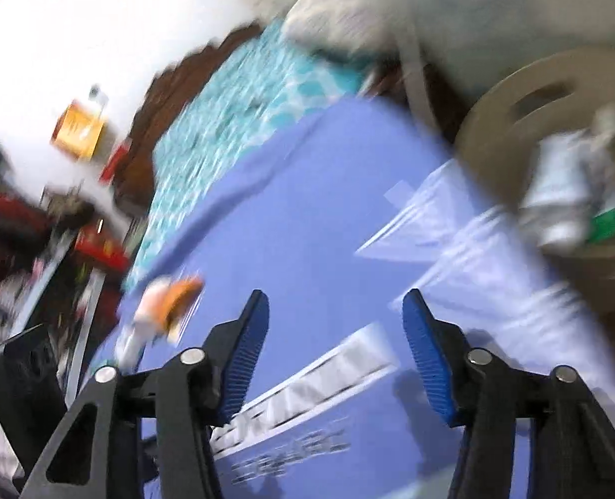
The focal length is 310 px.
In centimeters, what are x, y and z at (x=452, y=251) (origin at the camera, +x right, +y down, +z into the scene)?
(8.4, 0.2, 16.6)

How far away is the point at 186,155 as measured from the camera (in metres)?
1.53

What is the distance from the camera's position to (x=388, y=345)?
16.7 cm

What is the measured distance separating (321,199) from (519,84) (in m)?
0.23

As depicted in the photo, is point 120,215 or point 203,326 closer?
point 203,326

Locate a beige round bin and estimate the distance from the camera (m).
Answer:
(500, 124), 0.224 m

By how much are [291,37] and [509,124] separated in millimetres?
480

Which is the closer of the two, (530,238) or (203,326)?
(530,238)

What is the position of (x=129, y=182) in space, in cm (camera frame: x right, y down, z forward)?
(-136.5, -47.5, 203.6)

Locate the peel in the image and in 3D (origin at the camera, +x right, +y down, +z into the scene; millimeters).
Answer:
(183, 294), at (-178, 66, 417)

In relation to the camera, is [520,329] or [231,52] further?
[231,52]

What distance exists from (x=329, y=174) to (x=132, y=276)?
73.3 centimetres

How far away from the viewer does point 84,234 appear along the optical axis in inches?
71.20

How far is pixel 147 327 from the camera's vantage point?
422 mm

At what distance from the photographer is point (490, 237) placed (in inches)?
5.78

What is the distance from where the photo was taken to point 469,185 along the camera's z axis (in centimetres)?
17.9

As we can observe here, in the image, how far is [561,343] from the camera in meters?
0.09

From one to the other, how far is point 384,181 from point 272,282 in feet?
0.45

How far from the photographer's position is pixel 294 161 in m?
0.42
